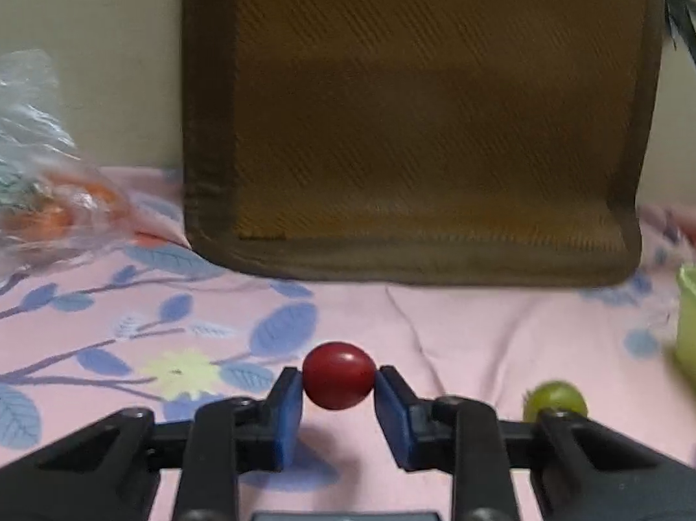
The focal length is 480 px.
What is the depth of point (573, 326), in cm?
27.9
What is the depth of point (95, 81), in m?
0.284
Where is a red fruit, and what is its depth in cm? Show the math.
Location: (338, 376)
Endpoints: (330, 410), (344, 342)
Size in pixels = √((344 - 330)² + (410 - 342)²) = 69 px
Actual size ≈ 2.2 cm
Distance from the camera = focal length · actual size / size in pixels = 480 · 2.2 / 69 = 15.3 cm
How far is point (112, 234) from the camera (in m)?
0.279
